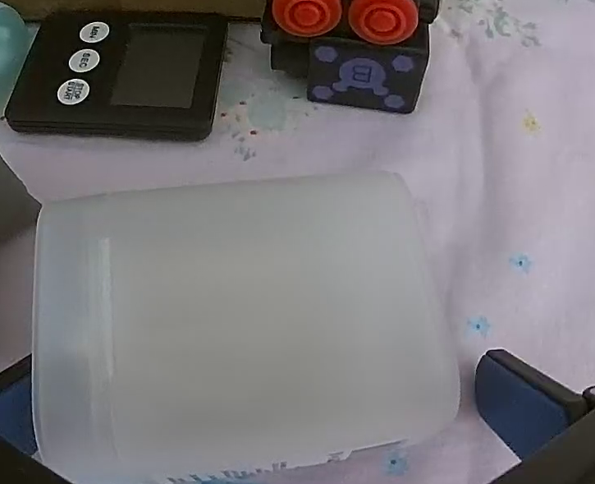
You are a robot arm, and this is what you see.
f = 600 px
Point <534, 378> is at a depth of 4.3 in.
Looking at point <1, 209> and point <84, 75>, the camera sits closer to point <1, 209>.
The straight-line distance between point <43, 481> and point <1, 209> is 3.9 in.
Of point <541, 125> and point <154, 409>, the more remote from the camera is point <541, 125>.
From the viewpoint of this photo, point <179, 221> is 5.2 in away.
